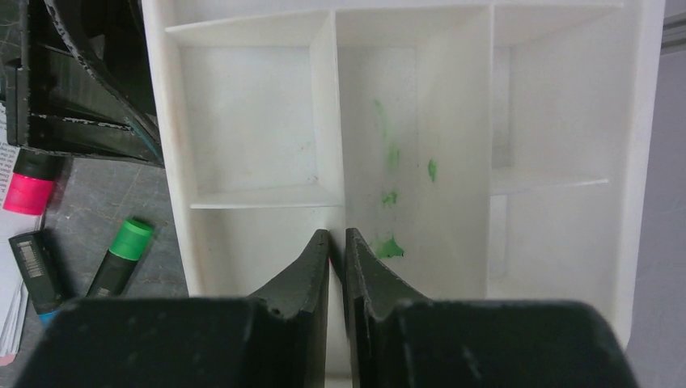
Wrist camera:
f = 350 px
Laterally, the blue marker at x=34, y=259 lies away from the gripper tips by 266 mm left.
Laterally, the green marker at x=134, y=234 lies away from the gripper tips by 188 mm left.
Projected onto the approach axis, the distance from the fingertips to the green marker at x=134, y=234 comes to 92 mm.
Measured along the approach axis, the fingertips are short of the blue marker at x=34, y=259 by 66 mm.
